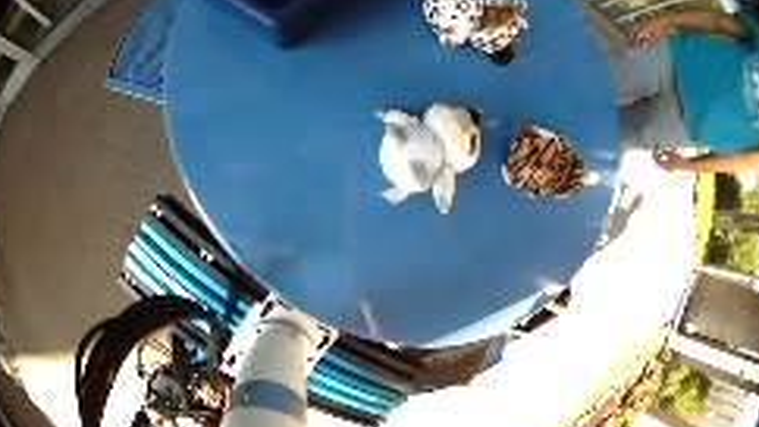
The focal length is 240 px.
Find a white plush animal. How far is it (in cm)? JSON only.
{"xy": [421, 152], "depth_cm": 26.1}
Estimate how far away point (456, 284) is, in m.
0.359
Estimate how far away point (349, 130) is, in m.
0.298
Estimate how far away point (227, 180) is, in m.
0.265
